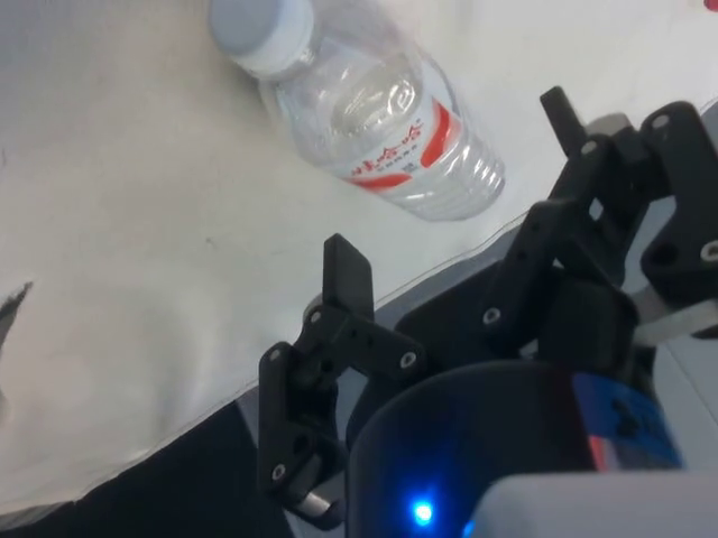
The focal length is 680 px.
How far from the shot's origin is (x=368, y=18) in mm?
257

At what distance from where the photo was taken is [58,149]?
283 mm

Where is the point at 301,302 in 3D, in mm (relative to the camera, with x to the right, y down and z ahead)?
(-53, 18, 597)

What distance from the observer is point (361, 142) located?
10.64 inches

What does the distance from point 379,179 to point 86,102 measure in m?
0.124

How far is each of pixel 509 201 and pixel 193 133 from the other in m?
0.374

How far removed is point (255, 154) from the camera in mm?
354

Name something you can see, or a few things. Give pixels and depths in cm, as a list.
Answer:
- bottle (370, 118): 26.1 cm

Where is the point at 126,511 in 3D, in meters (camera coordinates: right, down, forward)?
(-0.359, 0.353, 1.052)

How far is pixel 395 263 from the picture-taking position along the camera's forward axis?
0.629 meters

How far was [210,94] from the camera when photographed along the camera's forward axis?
0.297 metres

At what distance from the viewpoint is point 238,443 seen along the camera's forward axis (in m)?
1.366

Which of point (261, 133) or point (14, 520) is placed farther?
point (14, 520)

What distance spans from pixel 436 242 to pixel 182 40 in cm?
39.7

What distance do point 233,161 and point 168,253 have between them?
0.086 m

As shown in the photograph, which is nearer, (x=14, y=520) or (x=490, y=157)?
(x=490, y=157)

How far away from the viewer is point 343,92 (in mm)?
247
